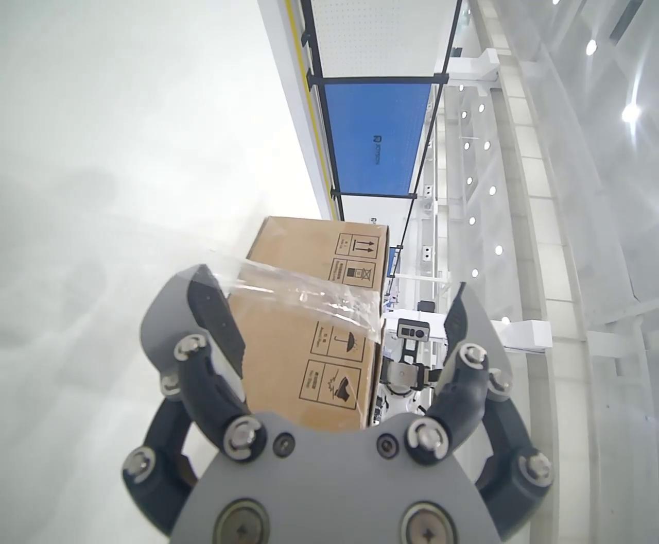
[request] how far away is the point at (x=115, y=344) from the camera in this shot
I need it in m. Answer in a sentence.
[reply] The range from the camera to the point at (x=115, y=344) is 0.15 m.
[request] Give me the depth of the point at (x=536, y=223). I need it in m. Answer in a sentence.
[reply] Relative to the camera, the point at (x=536, y=223) sits at a depth of 4.88 m.
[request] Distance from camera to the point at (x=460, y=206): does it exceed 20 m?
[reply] no
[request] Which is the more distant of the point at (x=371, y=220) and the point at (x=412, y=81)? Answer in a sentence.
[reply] Between the point at (x=371, y=220) and the point at (x=412, y=81), the greater distance from the camera belongs to the point at (x=371, y=220).
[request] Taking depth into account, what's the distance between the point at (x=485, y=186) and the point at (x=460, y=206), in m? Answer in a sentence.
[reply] A straight line from the point at (x=485, y=186) to the point at (x=460, y=206) would be 0.80 m long.
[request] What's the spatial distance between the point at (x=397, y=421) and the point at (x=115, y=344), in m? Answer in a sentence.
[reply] The distance from the point at (x=397, y=421) to the point at (x=115, y=344) is 0.18 m.
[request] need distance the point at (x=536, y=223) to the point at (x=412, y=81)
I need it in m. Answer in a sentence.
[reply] Measured in 3D, the distance from the point at (x=536, y=223) to the point at (x=412, y=81) is 4.56 m.
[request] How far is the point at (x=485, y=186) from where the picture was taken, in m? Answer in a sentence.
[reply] From the lens, the point at (x=485, y=186) is about 6.46 m away.
